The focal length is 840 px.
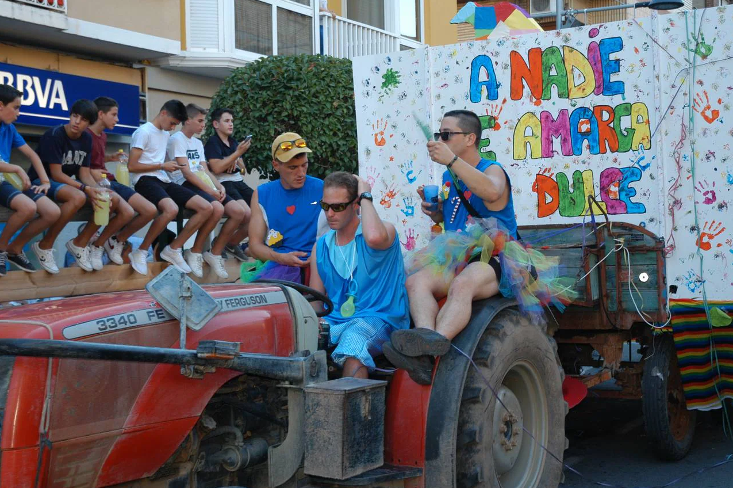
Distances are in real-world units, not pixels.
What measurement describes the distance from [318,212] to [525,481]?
209cm

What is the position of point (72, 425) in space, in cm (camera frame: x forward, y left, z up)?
(276, 96, -59)

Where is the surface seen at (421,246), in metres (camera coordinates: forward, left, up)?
(6.70, -0.43, -0.02)

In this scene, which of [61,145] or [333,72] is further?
[333,72]

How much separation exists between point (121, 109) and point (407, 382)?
9.64 m

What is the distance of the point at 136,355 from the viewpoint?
2.79 metres

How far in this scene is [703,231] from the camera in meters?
5.47

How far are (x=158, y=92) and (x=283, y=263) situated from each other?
8659mm

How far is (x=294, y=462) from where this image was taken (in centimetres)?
333

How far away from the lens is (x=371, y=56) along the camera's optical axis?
710 centimetres

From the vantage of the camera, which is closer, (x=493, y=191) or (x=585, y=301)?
(x=493, y=191)

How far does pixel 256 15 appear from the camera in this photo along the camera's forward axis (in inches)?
565

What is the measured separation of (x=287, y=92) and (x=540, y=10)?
56.6ft

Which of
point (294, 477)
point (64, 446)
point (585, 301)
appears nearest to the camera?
point (64, 446)

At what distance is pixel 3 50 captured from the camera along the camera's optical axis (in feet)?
35.5

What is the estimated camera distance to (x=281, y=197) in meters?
5.36

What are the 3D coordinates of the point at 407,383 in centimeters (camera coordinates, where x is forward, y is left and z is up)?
(372, -18, -61)

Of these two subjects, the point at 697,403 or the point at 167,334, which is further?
the point at 697,403

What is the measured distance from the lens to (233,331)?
10.9ft

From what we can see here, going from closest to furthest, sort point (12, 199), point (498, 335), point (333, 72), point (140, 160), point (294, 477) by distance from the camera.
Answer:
point (294, 477) < point (498, 335) < point (12, 199) < point (140, 160) < point (333, 72)

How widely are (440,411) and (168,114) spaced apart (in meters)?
5.14

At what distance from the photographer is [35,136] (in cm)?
1137

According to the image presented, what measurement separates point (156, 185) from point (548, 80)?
362 centimetres
